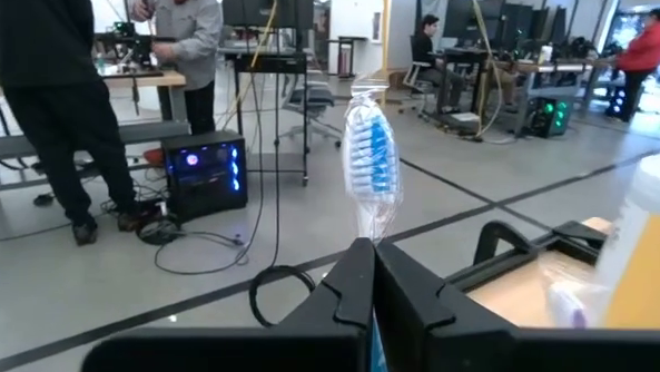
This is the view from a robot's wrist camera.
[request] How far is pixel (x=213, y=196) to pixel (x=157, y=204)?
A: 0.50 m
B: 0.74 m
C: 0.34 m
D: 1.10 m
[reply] C
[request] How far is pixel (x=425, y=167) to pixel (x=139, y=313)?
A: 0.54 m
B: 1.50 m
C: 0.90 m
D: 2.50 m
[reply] D
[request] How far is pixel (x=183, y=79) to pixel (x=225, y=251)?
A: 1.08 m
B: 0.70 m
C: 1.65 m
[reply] A
